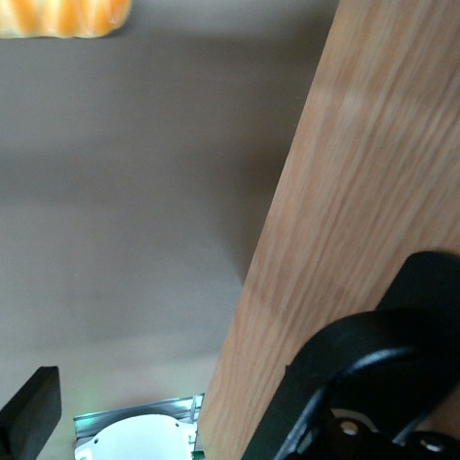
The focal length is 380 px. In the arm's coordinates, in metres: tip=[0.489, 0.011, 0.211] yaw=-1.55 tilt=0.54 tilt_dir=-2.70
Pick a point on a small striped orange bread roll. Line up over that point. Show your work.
Small striped orange bread roll: at (19, 13)
Spot straight below the gripper: (122, 148)
Error right in the picture ≈ -0.051 m
Error up in the picture ≈ 0.109 m
Picture right, in the arm's axes = (cos(yaw), sin(yaw)) = (cos(-1.55), sin(-1.55)) = (0.021, -1.000)
Picture up, in the arm's axes = (-sin(yaw), cos(yaw)) = (1.000, 0.021)
Move = error right · picture right + error up · picture up = -0.051 · (0.021, -1.000) + 0.109 · (1.000, 0.021) = (0.108, 0.053) m
Target = tip + move = (0.489, 0.011) + (0.108, 0.053) = (0.597, 0.064) m
Distance to move = √(0.108² + 0.053²) = 0.120 m
Lined up already (within 0.02 m)? 0.120 ≥ 0.02, so no
